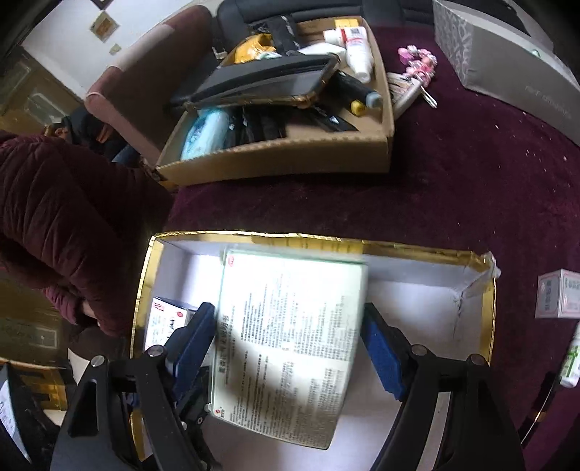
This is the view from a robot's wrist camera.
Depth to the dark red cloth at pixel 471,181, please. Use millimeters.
132 mm.

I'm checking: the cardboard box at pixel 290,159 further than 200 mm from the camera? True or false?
False.

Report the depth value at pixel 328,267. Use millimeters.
97 mm.

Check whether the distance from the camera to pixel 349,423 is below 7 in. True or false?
True.

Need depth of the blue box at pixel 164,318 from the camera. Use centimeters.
11.6 cm.

